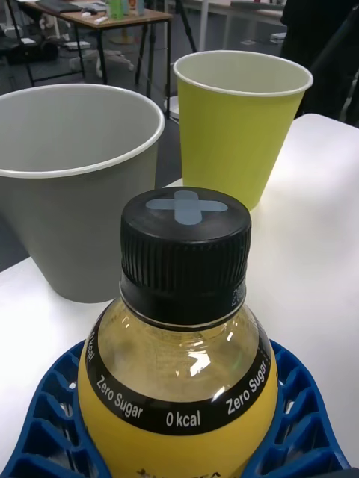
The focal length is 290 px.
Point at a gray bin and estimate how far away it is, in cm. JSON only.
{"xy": [71, 187], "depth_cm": 24.7}
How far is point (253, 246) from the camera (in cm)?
50.3
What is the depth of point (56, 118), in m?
0.384
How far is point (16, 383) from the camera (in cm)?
33.6
